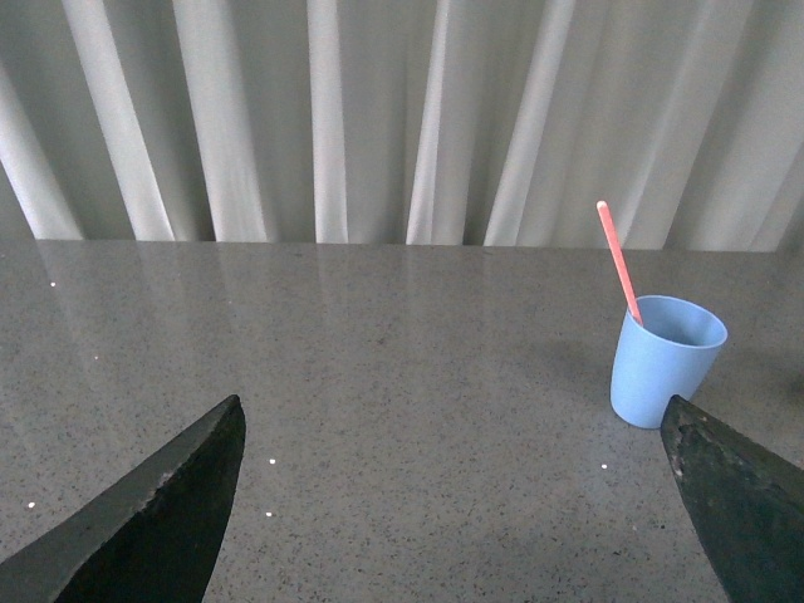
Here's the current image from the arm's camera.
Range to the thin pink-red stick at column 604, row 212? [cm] 35.5cm, roughly.
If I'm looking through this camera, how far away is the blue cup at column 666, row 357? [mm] 390mm, roughly.
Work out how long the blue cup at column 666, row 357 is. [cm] That's around 11.7cm.
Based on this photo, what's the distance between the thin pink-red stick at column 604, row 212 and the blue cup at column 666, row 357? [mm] It comes to 128mm.
